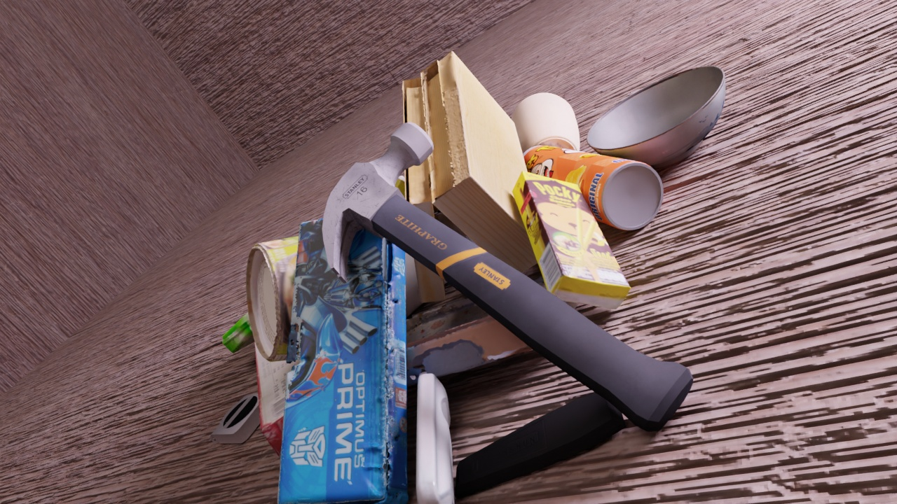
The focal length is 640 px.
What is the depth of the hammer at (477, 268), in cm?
46.1
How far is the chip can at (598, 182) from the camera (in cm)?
67.1
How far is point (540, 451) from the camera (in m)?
0.420
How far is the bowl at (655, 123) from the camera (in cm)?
66.6
